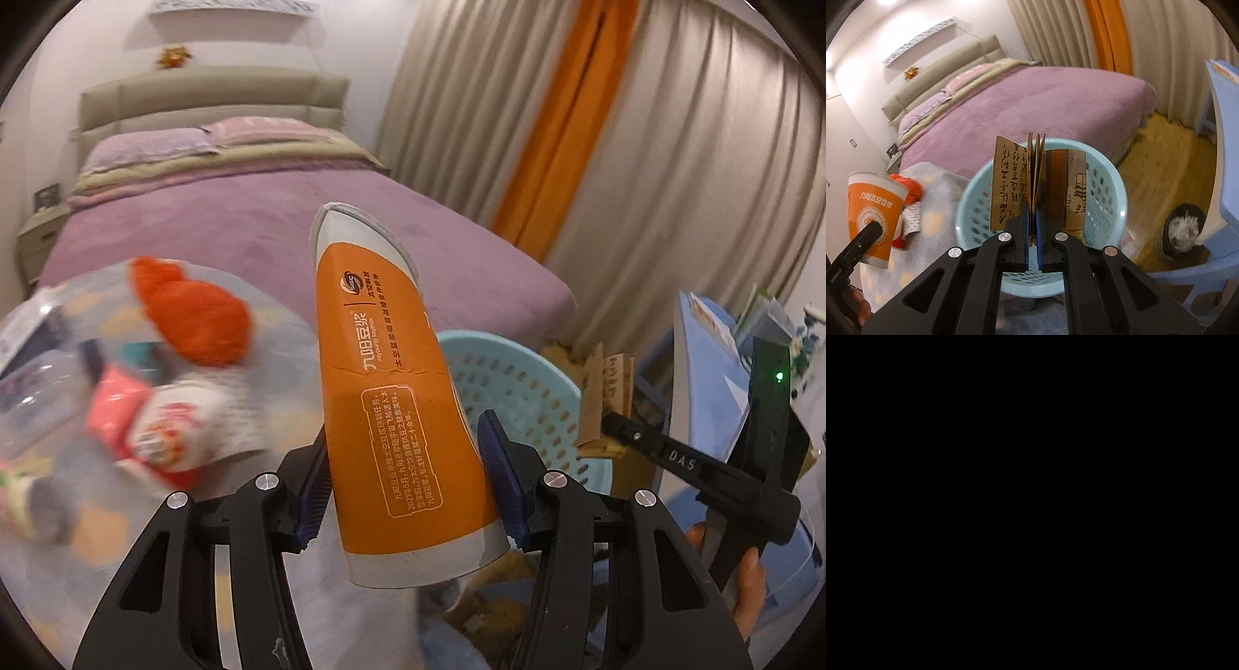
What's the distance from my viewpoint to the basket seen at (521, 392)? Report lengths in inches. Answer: 16.2
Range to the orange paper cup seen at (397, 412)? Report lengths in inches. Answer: 3.8
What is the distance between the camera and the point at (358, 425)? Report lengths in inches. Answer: 3.8
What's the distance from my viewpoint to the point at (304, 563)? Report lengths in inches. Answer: 5.8
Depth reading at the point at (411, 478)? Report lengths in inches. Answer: 3.4
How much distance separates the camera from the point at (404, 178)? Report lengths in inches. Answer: 87.8
